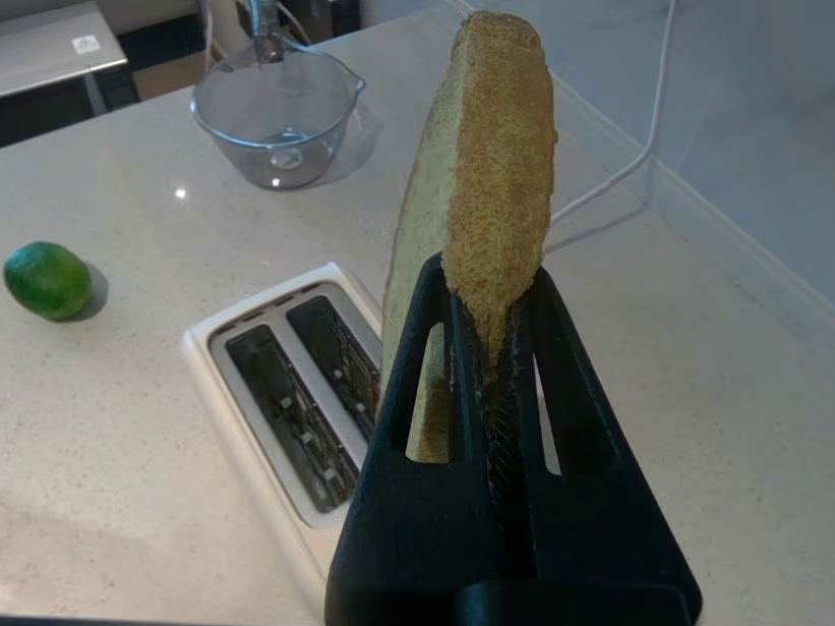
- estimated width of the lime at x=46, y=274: 7.6 cm
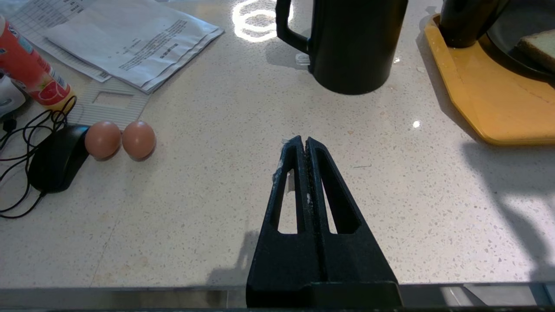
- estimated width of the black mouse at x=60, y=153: 6.8 cm
